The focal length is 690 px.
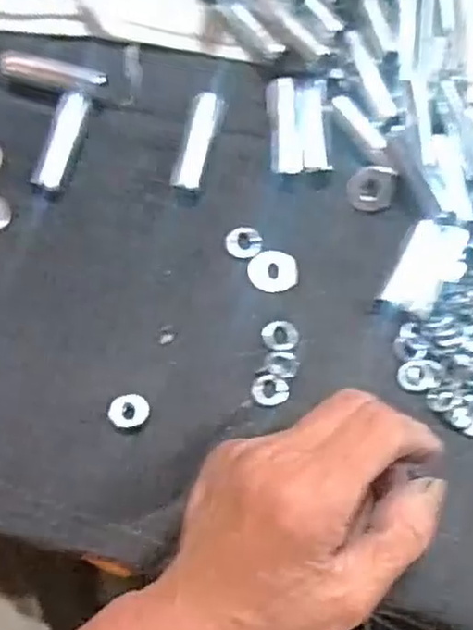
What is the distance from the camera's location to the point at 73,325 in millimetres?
294

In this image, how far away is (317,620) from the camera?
220 mm

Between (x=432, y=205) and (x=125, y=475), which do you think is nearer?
(x=125, y=475)

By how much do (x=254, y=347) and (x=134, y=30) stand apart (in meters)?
0.151

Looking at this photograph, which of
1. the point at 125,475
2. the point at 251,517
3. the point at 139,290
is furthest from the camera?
the point at 139,290

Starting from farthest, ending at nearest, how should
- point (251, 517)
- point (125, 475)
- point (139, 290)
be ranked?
point (139, 290) → point (125, 475) → point (251, 517)

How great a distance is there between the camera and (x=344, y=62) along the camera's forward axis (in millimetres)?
320

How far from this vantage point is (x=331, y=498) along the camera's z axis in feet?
0.699

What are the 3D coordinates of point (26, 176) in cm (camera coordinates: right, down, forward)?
(-9.0, -5.8, 31.6)

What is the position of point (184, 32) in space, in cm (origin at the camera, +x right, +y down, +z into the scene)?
(-2.2, -12.3, 33.2)

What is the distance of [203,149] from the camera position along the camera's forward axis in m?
0.316

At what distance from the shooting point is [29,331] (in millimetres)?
292

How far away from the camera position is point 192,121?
315 mm

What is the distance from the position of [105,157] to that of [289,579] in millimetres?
200

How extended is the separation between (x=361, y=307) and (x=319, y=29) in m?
0.122

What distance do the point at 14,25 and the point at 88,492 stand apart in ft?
0.679

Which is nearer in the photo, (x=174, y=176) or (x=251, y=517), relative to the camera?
(x=251, y=517)

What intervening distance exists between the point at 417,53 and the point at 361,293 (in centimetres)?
11.0

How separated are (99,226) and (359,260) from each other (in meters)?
0.115

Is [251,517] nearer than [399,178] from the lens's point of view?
Yes

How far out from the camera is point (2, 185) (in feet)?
1.033

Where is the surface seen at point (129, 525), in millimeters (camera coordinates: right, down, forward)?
(-43, 85, 270)

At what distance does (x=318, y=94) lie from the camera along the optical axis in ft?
1.051
